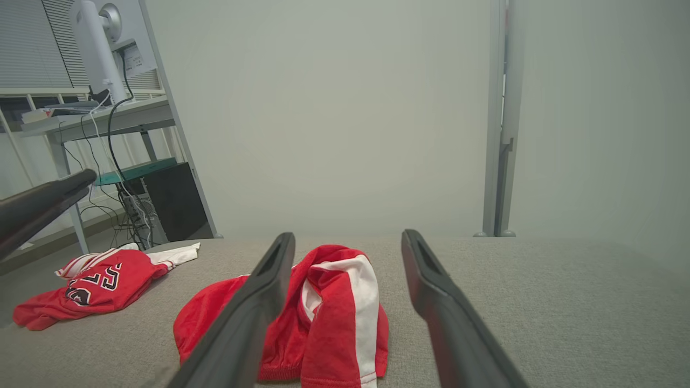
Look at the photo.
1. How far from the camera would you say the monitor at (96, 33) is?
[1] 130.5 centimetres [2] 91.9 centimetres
2
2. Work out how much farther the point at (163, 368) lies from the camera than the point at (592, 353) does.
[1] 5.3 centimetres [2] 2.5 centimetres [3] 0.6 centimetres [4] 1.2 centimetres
1
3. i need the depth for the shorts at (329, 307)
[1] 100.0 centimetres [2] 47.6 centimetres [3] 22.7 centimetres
3
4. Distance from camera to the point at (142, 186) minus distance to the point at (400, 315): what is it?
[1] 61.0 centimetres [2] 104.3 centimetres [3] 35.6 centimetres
2
